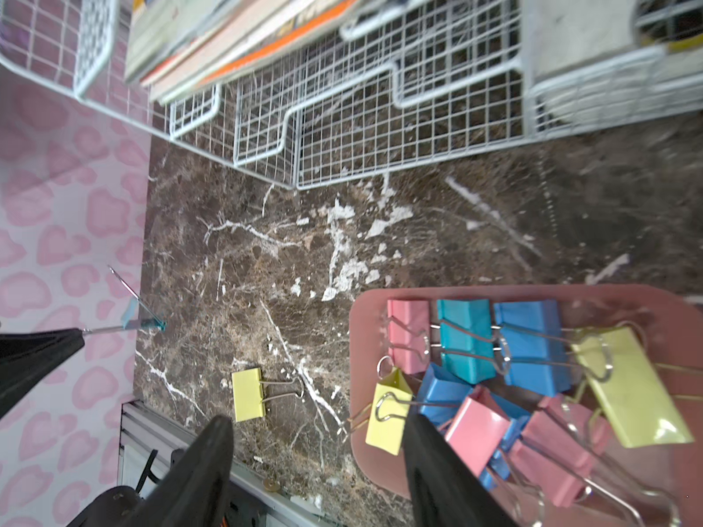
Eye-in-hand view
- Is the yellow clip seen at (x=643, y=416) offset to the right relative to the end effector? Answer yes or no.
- Yes
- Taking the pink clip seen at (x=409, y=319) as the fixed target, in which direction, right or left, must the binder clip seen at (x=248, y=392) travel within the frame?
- Right
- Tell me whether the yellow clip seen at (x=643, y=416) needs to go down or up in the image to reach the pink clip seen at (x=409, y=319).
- Up
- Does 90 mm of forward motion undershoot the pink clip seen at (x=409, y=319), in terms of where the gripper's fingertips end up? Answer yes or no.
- Yes
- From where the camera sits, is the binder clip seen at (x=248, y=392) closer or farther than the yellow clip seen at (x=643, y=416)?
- Farther
